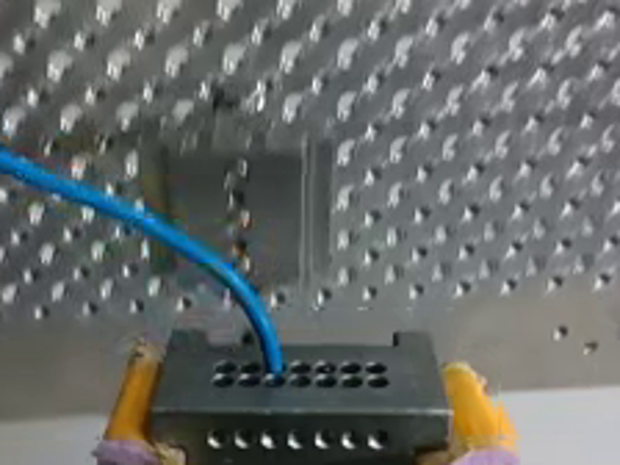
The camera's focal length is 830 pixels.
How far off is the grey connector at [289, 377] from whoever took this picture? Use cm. I'd estimate 12.0 cm.
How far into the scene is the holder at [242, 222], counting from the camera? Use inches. That's 7.6 in.
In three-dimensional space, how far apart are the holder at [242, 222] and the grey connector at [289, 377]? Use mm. My estimate is 78 mm.
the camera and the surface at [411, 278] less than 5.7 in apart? No
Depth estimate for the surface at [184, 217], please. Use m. Its depth is about 0.191 m.
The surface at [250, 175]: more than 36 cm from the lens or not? No
